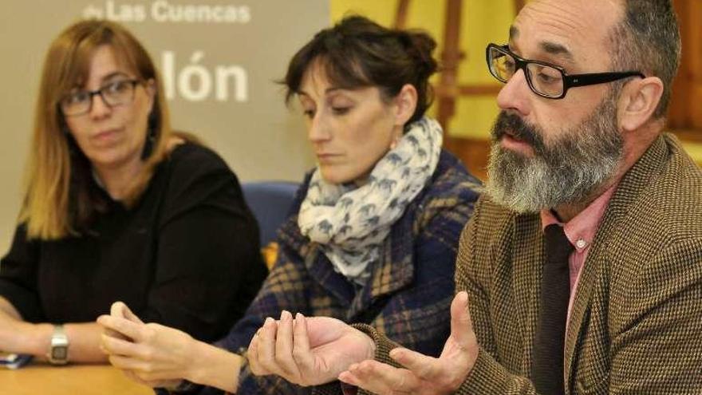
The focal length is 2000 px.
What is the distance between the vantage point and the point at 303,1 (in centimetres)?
669

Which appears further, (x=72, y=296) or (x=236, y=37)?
(x=236, y=37)

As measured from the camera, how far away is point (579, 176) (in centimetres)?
350

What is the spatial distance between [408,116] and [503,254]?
1134 mm

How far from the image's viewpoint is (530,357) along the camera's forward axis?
11.7 feet

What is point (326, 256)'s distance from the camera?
4793 mm

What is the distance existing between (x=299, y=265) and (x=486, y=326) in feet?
3.70

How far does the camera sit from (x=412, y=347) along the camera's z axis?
14.0 feet

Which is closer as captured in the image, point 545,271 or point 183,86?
point 545,271

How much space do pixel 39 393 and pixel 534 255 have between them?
4.00 feet

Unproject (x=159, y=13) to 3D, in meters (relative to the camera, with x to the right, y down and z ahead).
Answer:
(-0.65, -0.63, 6.80)

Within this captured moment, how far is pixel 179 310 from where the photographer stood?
5.01 meters

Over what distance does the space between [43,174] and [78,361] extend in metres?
0.97

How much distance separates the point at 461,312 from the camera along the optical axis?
3124 millimetres

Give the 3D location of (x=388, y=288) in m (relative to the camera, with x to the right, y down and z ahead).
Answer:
(0.08, 0.20, 4.41)

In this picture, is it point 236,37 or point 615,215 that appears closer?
point 615,215

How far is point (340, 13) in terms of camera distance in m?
7.70

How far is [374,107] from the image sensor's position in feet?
15.6

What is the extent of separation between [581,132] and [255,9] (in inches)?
133

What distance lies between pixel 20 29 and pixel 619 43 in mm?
3719

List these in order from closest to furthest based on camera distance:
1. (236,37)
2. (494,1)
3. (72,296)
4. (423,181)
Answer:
1. (423,181)
2. (72,296)
3. (236,37)
4. (494,1)

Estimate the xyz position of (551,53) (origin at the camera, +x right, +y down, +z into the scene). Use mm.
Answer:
(349, -250, 3474)

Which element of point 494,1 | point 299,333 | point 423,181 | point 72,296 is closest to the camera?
point 299,333
